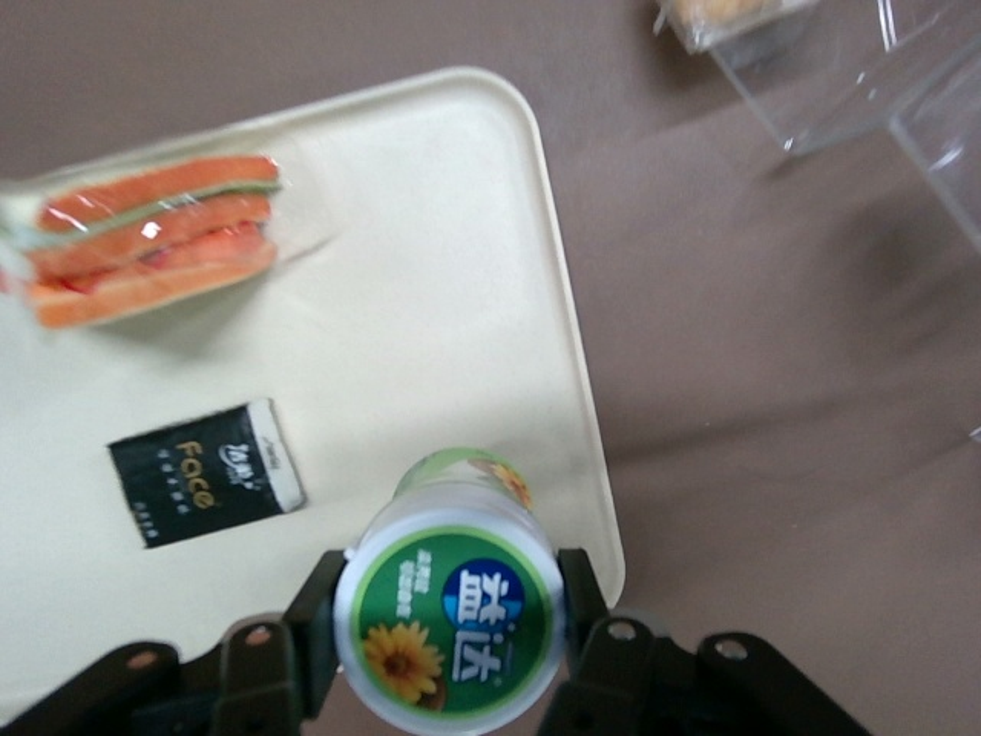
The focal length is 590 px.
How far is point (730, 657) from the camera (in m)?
0.096
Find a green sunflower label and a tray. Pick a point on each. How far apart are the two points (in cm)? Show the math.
Green sunflower label: pixel (451, 621), depth ≈ 13.4 cm
Tray: pixel (417, 336), depth ≈ 28.1 cm
Offset in the image plane ≈ 7.8 cm
Depth offset = 28.1 - 13.4 = 14.7 cm
Total distance = √(offset in the image plane² + depth offset²) = √(7.8² + 14.7²) = 16.6 cm
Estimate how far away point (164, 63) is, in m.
0.274
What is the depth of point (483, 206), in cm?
27.1
